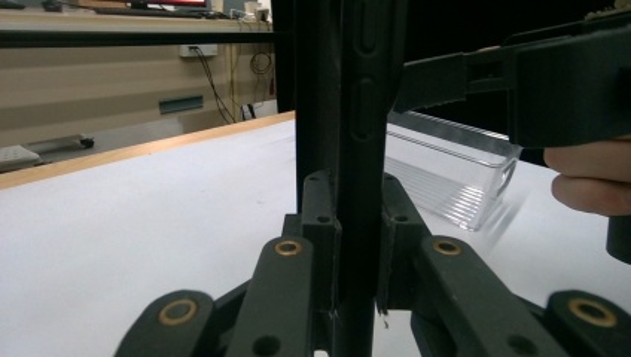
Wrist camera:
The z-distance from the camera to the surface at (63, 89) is 46.3 inches.
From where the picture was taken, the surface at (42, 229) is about 11.1 inches away.
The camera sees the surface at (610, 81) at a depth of 2.7 inches.
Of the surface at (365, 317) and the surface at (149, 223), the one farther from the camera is the surface at (149, 223).
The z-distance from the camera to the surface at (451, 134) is 15.3 inches.
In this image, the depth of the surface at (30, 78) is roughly 43.3 inches.
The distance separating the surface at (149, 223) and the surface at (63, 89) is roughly 48.3 inches.
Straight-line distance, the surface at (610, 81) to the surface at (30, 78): 59.2 inches.
